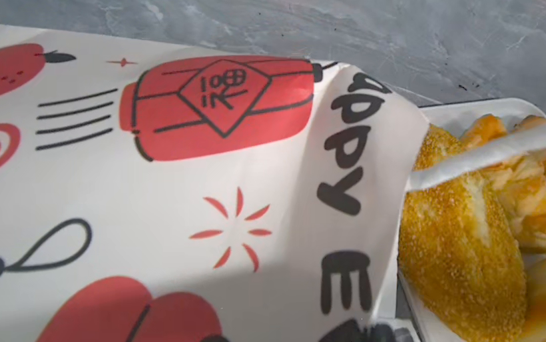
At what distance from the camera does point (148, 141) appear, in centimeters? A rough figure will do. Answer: The depth is 14 centimeters.
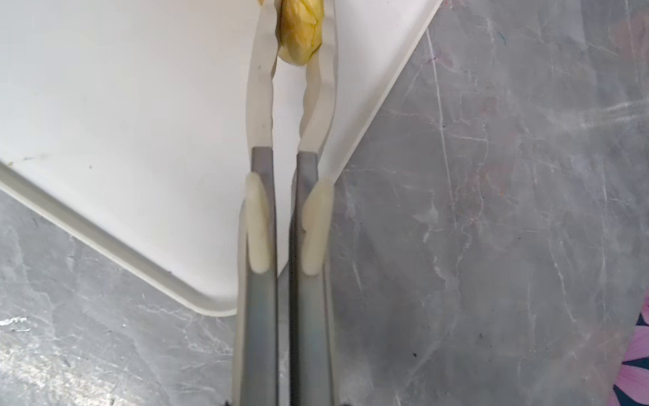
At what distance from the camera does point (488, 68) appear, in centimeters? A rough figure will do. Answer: The depth is 33 centimeters.
